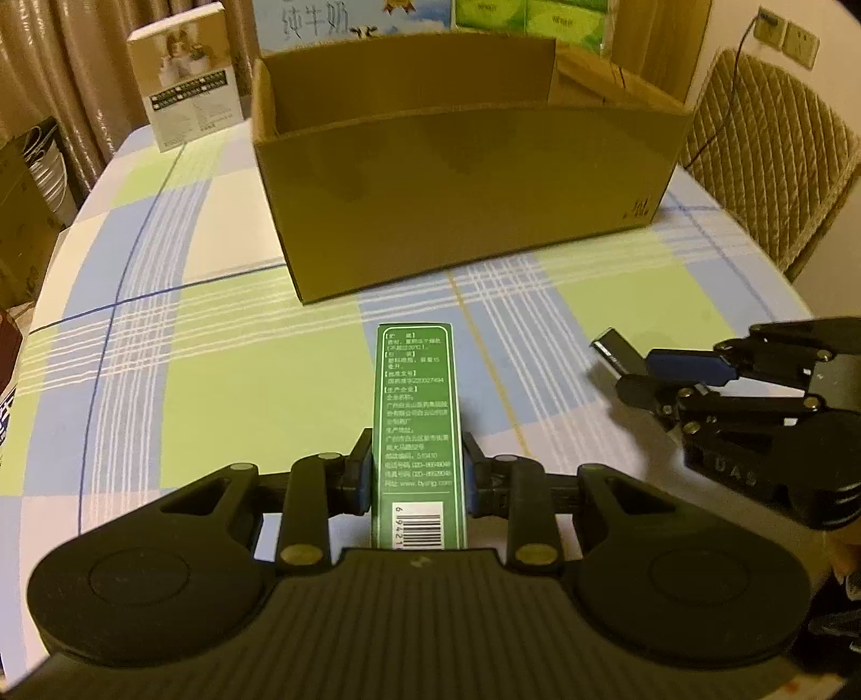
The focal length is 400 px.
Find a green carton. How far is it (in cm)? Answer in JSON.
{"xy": [416, 415], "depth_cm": 13.2}
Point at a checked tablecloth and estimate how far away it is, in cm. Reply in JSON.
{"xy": [226, 387], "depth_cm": 23.8}
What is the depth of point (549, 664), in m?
0.04
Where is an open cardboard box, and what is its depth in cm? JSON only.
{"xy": [462, 199], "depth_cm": 24.6}
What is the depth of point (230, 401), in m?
0.23
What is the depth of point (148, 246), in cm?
32.0
